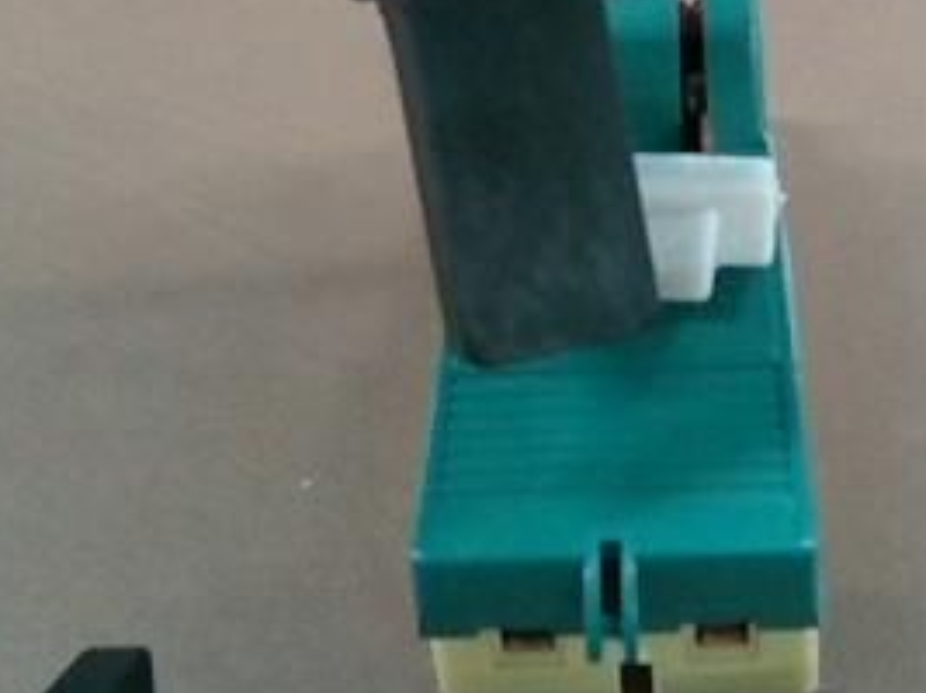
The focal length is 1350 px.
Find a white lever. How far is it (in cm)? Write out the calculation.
Position in the image: (712, 213)
Edge pixels: (709, 154), (709, 296)
Size in pixels = 296 - 154 = 142 px
Real size: about 1.8 cm
Depth = focal length * real size / size in pixels = 1350 * 1.8 / 142 = 17.1 cm
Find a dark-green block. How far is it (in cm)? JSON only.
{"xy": [619, 455], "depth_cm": 15.0}
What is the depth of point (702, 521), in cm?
14.2
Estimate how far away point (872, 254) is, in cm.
22.1
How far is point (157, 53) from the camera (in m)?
0.28
